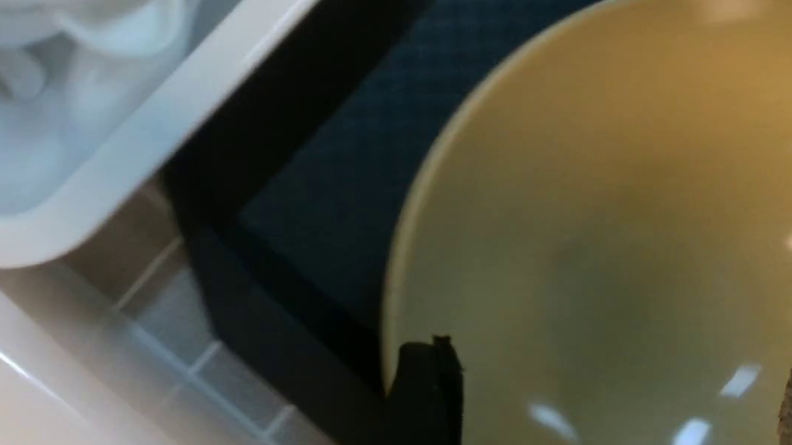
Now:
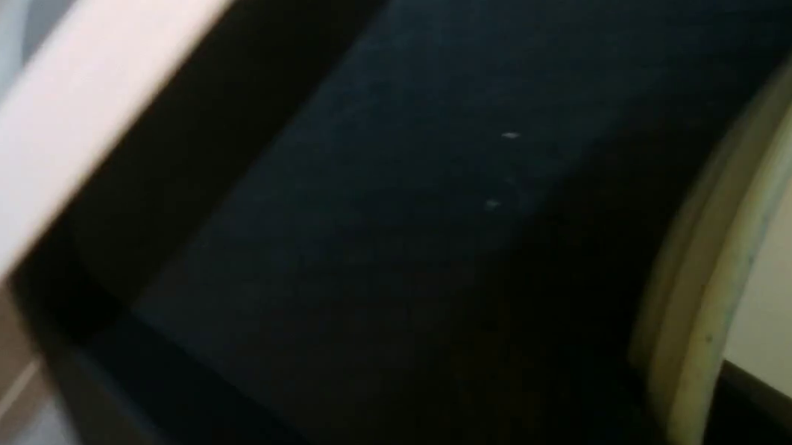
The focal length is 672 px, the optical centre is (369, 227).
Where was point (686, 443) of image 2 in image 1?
on the gripper
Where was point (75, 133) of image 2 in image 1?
[226, 49]
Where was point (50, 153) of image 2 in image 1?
[210, 59]
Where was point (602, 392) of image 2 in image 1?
on the gripper
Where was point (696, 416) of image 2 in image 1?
on the gripper
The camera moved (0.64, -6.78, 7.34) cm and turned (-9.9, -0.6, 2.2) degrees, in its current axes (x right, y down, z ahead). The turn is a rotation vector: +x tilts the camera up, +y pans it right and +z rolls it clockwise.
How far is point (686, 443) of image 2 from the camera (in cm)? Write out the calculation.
In image 1: it moves with the camera, so can't triangulate
Estimated depth ≈ 9.9 cm
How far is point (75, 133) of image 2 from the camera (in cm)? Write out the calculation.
In image 1: (226, 49)
Lens distortion: small
With the camera's turn undone = (226, 49) rotated by (9.9, 0.6, -2.2) degrees = (215, -76)
Parallax in y = -76 - 133 = -209 px
Pixels from centre = -76 - 227 = -303 px
Depth = (focal length * move down - pixels from centre * move ahead) / parallax = (672 * (-6.78) - (-303) * 7.34) / (-209) = (-4556.16 - (-2224.02)) / (-209) = -2332.14 / (-209) = 11.2 cm
